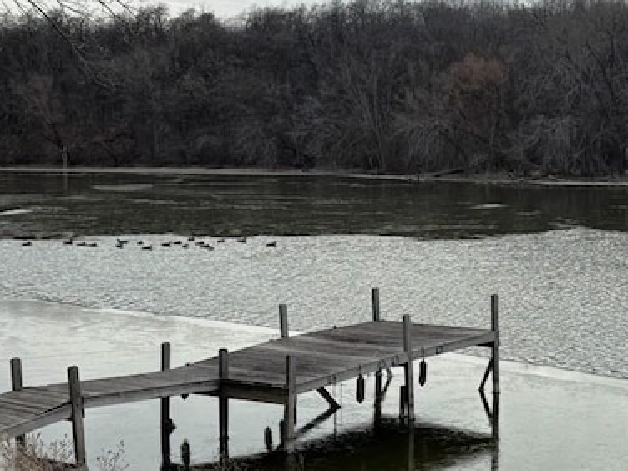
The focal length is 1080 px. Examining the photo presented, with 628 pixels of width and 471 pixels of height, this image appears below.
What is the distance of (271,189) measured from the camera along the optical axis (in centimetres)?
7008

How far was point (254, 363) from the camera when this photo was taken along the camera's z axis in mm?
14894

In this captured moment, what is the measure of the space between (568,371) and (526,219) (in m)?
27.4

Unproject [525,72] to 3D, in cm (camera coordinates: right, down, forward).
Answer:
(1560, -1204, 7909)

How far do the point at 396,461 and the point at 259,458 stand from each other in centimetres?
171

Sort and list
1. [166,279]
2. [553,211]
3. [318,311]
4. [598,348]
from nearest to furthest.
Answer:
[598,348] → [318,311] → [166,279] → [553,211]

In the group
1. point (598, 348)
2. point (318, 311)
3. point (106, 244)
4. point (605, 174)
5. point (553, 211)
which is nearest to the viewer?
point (598, 348)

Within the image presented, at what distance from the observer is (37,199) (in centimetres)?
6264

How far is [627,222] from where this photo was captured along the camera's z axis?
42.0 metres

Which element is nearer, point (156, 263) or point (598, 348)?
point (598, 348)

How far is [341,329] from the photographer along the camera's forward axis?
17.2 meters

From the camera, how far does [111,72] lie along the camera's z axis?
966cm

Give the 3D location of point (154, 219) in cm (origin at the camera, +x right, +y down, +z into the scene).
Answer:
(-698, -69, 4794)

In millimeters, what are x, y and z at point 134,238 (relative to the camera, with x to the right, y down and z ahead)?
(-6504, 94, 39698)

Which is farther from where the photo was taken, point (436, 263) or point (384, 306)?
point (436, 263)

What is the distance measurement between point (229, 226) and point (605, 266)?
61.6ft

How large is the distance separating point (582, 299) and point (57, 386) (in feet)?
45.3

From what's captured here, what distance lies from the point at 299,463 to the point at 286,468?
26 centimetres

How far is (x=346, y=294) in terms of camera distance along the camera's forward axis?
25.4 m

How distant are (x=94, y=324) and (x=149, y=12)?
14342 mm

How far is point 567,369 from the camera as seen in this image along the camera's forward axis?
17.5 m

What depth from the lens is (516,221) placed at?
143 ft

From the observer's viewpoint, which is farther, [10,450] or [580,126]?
[580,126]
